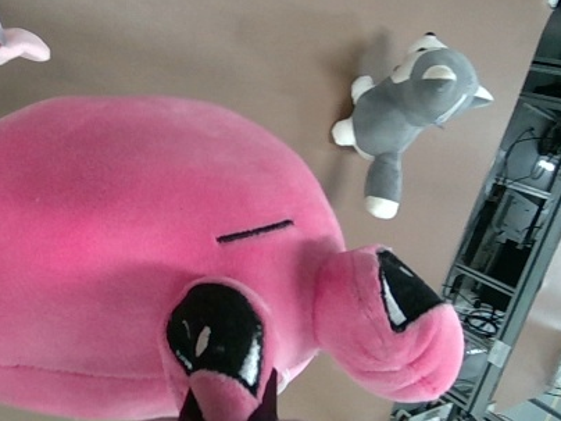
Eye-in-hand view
the spot at (x=49, y=178) camera depth:
0.174 m
shallower of the spot at (x=438, y=300) and the spot at (x=415, y=122):
the spot at (x=438, y=300)
estimated 3D distance, the spot at (x=49, y=178) to the spot at (x=415, y=122):
0.662 m
the spot at (x=61, y=248) depth estimate:
0.166 m
estimated depth of the spot at (x=257, y=282):
0.177 m
